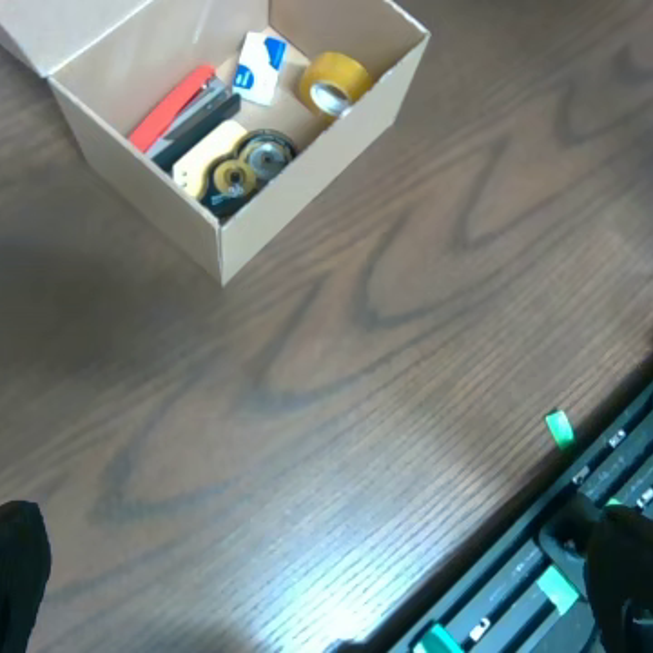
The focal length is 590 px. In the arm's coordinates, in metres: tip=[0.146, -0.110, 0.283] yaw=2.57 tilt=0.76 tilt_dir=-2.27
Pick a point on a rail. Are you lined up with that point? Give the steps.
Rail: at (637, 481)
Going straight down, the gripper lands at: (253, 511)
Offset right in the picture ≈ 0.255 m
Offset up in the picture ≈ 0.021 m
Picture right, in the arm's axes = (cos(yaw), sin(yaw)) = (cos(2.57), sin(2.57)) = (-0.841, 0.541)
Picture up, in the arm's axes = (-sin(yaw), cos(yaw)) = (-0.541, -0.841)
Move = offset right × picture right + offset up × picture up = 0.255 × (-0.841, 0.541) + 0.021 × (-0.541, -0.841) = (-0.226, 0.120) m
Goal = tip + move = (0.146, -0.110) + (-0.226, 0.120) = (-0.080, 0.010) m
Length of the move = √((-0.226)² + 0.120²) = 0.256 m
Lined up (within 0.02 m)? 0.256 ≥ 0.02, so no
